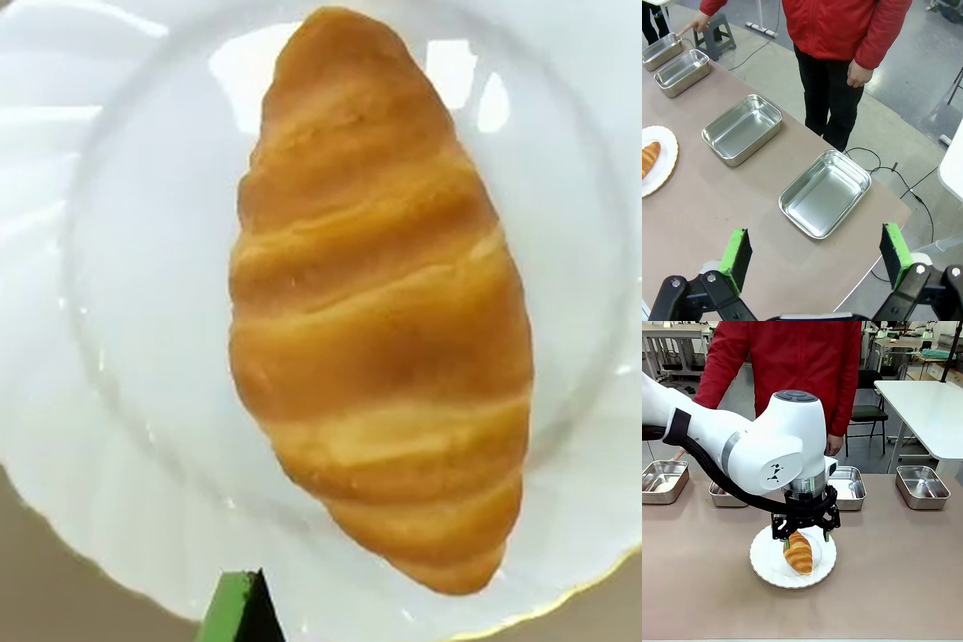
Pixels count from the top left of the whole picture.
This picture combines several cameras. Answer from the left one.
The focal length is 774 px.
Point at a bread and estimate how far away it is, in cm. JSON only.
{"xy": [380, 378], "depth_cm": 15.7}
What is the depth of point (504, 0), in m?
0.164
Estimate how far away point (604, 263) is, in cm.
19.1
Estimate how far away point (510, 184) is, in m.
0.184
